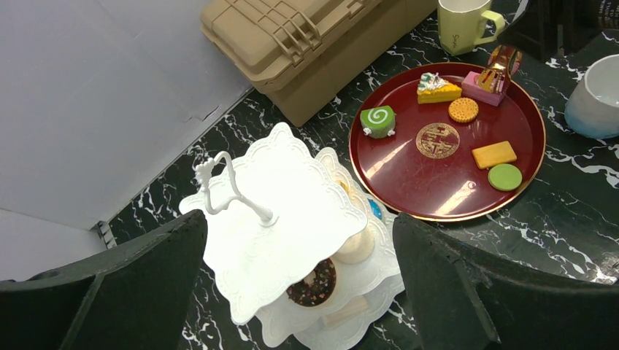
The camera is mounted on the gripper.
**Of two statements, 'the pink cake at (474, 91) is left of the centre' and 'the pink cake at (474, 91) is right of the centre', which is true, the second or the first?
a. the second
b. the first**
a.

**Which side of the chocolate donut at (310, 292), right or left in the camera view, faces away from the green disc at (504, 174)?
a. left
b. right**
a.

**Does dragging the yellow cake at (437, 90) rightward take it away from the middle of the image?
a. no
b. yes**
b.

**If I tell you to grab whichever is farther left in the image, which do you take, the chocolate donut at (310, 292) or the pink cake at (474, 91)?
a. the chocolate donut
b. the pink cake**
a.

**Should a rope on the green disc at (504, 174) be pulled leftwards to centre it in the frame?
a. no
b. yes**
b.

